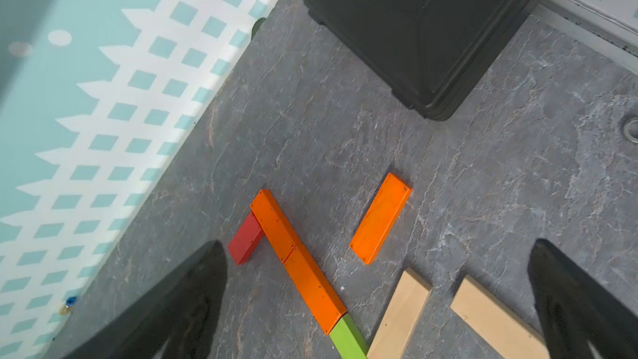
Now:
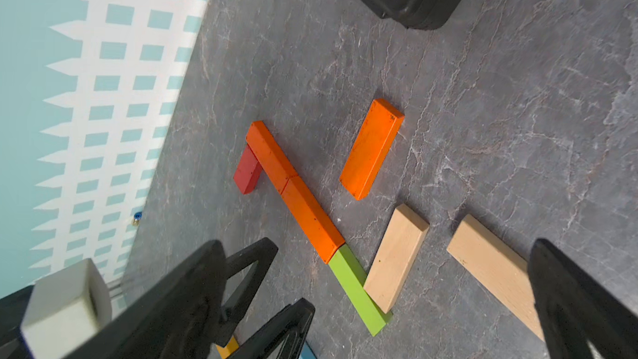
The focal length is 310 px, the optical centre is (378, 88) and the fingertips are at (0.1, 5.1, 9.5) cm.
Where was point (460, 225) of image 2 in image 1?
[462, 284]
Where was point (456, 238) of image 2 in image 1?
[458, 296]
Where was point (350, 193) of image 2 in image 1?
[359, 258]
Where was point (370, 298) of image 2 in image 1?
out of view
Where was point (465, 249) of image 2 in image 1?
[467, 305]
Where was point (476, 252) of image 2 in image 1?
[476, 307]
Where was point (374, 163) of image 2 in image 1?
[386, 229]
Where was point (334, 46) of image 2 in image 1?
[352, 127]
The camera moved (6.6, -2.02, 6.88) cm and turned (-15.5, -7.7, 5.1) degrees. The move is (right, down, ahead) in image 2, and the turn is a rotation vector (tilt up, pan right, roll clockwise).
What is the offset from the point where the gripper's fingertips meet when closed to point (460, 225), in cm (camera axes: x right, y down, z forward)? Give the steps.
In image 1: (462, 284)
Lens distortion: small
With the camera's turn undone = (462, 284) rotated by (15.5, 7.7, -5.1) degrees = (508, 179)
Shift in x = 508 - 460 = 48 px
Pixels from centre = 508 - 378 = 130 px
Depth = (focal length * move right - pixels from centre * move ahead) / shift = (310 * 6.6 - 130 * 6.88) / 48 = (2046 - 894.4) / 48 = 1151.6 / 48 = 24.0 cm
Right of the camera: about 6.3 cm
Down from the camera: about 9.9 cm
From the fingertips = (right, down, depth) - fingertips = (6.3, 9.9, 24.0) - (0.1, 5.1, 9.5) = (6.2, 4.8, 14.5) cm
If I closed now, would that point be between the fingertips? no
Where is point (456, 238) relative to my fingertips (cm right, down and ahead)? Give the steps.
In image 1: (458, 296)
Lens distortion: small, but non-square pixels can throw off triangulation
Depth: about 23.6 cm
Right of the camera: about 6.0 cm
Down from the camera: about 10.6 cm
From the fingertips = (right, down, depth) - fingertips = (6.0, 10.6, 23.6) - (0.1, 5.1, 9.5) = (5.9, 5.5, 14.1) cm
If I closed now, would that point be between the fingertips? no
